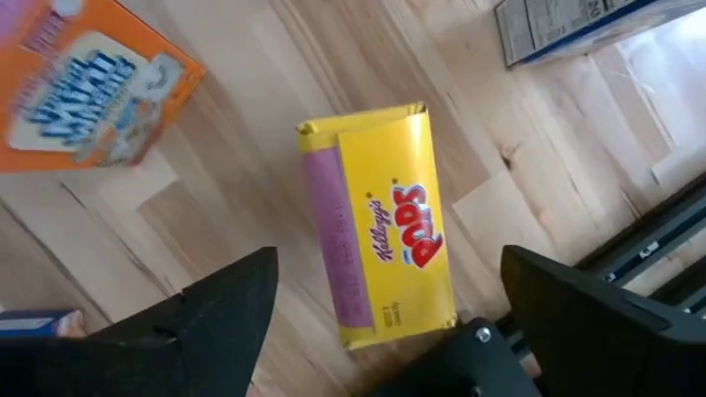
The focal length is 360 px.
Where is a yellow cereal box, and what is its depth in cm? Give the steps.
Position in the image: (368, 150)
Edge pixels: (361, 114), (399, 338)
Apparent size = sqrt((399 - 361)^2 + (338 - 114)^2) = 227 px
Physical size: about 6.8 cm
Distance from the camera = focal length * physical size / apparent size = 360 * 6.8 / 227 = 10.8 cm
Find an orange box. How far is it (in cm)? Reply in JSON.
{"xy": [99, 82], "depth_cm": 13.6}
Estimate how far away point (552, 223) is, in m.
0.248
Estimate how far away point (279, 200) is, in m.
0.226
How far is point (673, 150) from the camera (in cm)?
25.2
